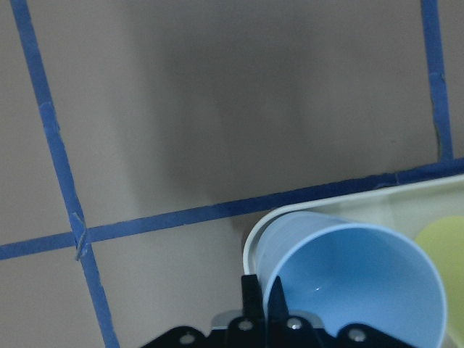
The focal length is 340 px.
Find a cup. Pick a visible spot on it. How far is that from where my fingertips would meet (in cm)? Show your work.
Where the fingertips would meet: pixel (260, 295), depth ≈ 16.0 cm
Cup: pixel (346, 272), depth ≈ 19.7 cm
Ahead = object depth − fingertip depth = 19.7 − 16.0 = 3.7 cm
Right of the fingertips ≈ 5.4 cm
Down from the fingertips ≈ -0.1 cm
Distance = √(ahead² + right² + down²) = √(3.7² + 5.4² + (-0.1)²) = 6.5 cm
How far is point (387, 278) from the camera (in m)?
0.171
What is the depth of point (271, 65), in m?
0.201
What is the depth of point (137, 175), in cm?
21.2
